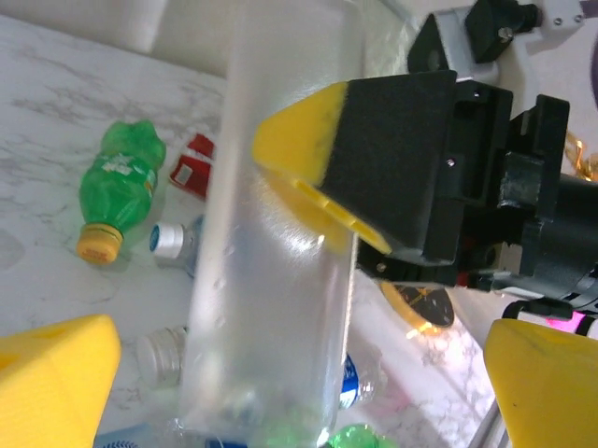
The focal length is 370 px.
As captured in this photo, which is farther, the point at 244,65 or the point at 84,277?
the point at 84,277

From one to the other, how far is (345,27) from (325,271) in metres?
0.103

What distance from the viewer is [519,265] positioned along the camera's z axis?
112 millimetres

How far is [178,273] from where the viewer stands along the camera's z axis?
0.355 meters

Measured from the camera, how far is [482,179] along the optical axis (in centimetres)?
11.6

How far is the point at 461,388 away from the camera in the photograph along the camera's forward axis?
19.80 inches

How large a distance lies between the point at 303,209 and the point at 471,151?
0.198 ft

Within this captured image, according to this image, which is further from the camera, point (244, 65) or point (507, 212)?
point (244, 65)

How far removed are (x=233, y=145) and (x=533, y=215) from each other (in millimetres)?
104

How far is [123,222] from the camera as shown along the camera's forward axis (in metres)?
0.309

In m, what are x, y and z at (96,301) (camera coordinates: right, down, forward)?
(-0.160, 0.064, 0.290)

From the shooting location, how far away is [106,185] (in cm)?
30.6

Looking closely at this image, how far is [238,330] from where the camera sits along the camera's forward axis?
0.131 meters

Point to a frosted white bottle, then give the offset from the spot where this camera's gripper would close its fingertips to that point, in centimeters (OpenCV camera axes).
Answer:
(271,232), offset (-1.1, -2.6, 3.9)

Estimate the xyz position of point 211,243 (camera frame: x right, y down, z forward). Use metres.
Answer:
(-0.031, 0.008, 0.134)

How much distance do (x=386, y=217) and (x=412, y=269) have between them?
5.4 cm

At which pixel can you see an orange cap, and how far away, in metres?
(99, 245), 0.281 metres

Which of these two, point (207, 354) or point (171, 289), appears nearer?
point (207, 354)

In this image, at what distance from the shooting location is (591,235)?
0.131 m
